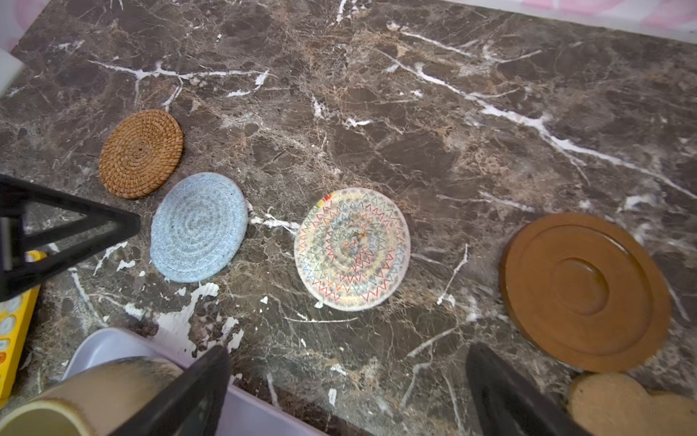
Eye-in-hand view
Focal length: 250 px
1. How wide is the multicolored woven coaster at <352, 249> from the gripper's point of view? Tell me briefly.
Somewhere near 0.10 m.
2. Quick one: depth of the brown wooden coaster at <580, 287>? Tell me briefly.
0.19 m.
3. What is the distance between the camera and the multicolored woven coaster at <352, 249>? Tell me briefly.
0.22 m or so.
